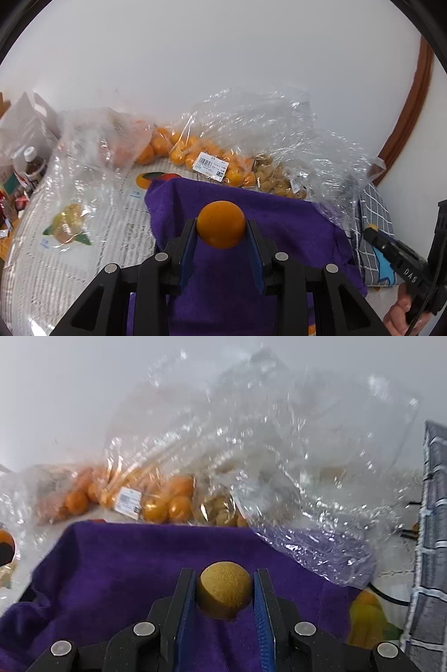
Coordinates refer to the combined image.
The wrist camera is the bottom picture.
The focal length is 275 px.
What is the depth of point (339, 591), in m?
0.19
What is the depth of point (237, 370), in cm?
33.3
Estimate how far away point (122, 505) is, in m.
0.38
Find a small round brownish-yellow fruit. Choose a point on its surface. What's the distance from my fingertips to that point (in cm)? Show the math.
Where the fingertips would meet: at (226, 583), depth ≈ 12.9 cm
Small round brownish-yellow fruit: at (224, 589), depth ≈ 11.0 cm
Forward = object depth − fingertip depth = 11.0 − 12.9 = -1.9 cm
Right of the fingertips ≈ -0.1 cm
Down from the fingertips ≈ -0.3 cm
Distance = √(forward² + right² + down²) = √((-1.9)² + (-0.1)² + (-0.3)²) = 1.9 cm
